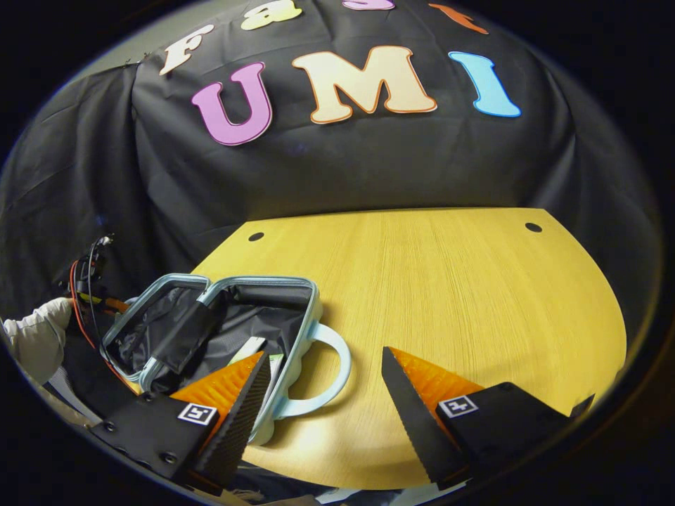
Input: How far back from the lens is the pale tube near x=247, y=346? I need it in inches.
Output: about 13.1 inches
Input: How far from the camera would you say the yellow table near x=448, y=294 is? I need it in inches.
Output: about 15.1 inches
Input: For this image, determine the depth of the spot at x=319, y=410. I need it in inches.
Output: about 9.3 inches
Input: what is distance of the small pale-blue suitcase near x=206, y=281 to the camera
I need it in inches.
Output: about 17.0 inches
Input: what depth is the spot at x=259, y=147 at
I need it in inches.
Output: about 23.6 inches
